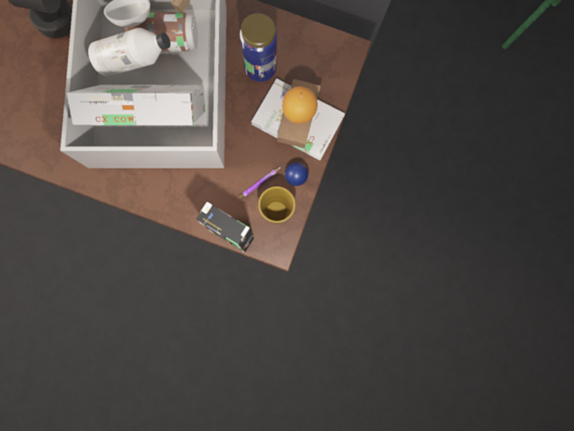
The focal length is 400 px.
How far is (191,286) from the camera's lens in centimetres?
177.8

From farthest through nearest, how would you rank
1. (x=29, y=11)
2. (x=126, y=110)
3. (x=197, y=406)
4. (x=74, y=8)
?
(x=197, y=406), (x=29, y=11), (x=74, y=8), (x=126, y=110)

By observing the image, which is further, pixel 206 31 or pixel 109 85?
pixel 206 31

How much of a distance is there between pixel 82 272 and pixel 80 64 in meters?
1.192

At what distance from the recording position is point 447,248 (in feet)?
6.057

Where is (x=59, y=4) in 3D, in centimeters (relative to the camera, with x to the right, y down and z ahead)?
(-50.2, -46.6, 88.2)

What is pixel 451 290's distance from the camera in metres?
1.815

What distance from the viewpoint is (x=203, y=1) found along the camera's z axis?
931mm

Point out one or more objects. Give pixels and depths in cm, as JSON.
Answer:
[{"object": "bottle", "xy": [127, 51], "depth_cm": 78.7}, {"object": "box", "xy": [225, 227], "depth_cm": 70.0}, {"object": "bowl", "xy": [127, 12], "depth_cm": 86.1}]

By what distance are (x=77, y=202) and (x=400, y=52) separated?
5.623ft

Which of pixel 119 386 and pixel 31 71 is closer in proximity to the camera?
pixel 31 71

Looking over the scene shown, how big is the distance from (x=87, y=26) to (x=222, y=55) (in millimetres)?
299

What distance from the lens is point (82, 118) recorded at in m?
0.754

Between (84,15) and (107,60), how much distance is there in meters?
0.144

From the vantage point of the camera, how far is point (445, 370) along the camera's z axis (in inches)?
69.14

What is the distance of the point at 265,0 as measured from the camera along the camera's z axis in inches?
46.21

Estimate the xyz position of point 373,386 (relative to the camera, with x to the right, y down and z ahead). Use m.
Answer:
(0.376, 0.745, 1.734)

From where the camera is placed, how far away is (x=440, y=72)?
199.2 centimetres
